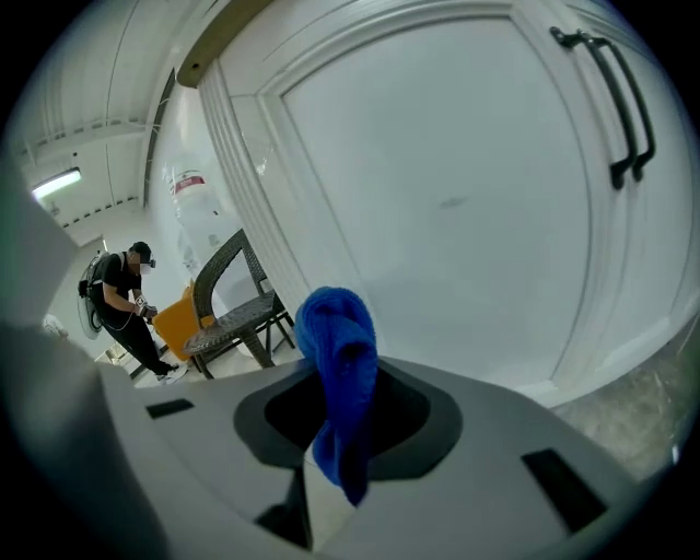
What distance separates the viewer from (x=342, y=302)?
9.1 cm

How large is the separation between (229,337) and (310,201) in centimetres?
31.2

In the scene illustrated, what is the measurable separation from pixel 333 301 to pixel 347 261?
0.055m

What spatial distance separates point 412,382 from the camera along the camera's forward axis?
0.063m

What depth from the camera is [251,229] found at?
0.504ft

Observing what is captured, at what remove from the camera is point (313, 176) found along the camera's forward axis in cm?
11.2

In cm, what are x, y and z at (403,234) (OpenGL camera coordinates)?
(3.7, 3.0, -11.2)

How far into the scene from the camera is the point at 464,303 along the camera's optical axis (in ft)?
0.390

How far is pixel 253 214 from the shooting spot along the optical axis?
145 mm

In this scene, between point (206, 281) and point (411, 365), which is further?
point (206, 281)

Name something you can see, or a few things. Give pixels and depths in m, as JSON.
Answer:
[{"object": "bunched blue cloth", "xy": [338, 356], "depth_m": 0.078}, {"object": "cabinet door", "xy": [438, 198], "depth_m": 0.093}]

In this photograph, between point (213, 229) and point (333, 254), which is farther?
point (213, 229)

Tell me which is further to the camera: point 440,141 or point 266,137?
point 266,137

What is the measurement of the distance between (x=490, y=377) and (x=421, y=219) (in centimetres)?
20.2

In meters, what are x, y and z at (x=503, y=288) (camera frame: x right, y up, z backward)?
(0.119, -0.009, -0.101)

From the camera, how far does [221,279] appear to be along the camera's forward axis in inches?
28.09

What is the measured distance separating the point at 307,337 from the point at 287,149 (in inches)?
5.42

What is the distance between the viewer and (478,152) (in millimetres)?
71
